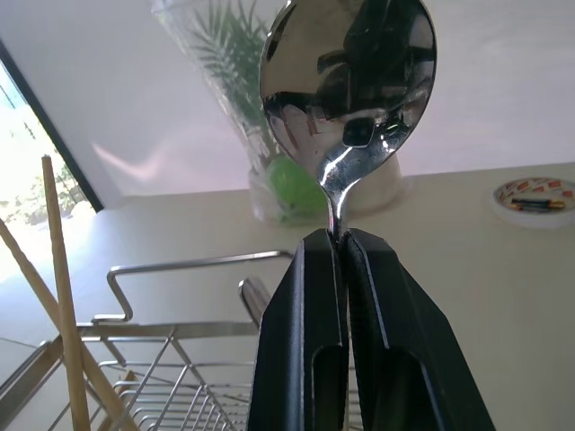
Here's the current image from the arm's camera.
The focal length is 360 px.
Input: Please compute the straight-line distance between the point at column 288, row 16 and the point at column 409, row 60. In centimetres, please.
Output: ~3.6 centimetres
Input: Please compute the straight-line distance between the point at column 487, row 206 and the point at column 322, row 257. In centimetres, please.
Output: ~41.1 centimetres
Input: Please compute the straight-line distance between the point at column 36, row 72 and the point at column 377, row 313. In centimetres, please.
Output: ~106.5 centimetres
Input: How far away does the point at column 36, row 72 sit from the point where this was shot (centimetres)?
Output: ~85.0 centimetres
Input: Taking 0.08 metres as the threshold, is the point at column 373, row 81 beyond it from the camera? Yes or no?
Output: yes
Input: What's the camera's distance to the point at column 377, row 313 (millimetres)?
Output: ~64 millimetres
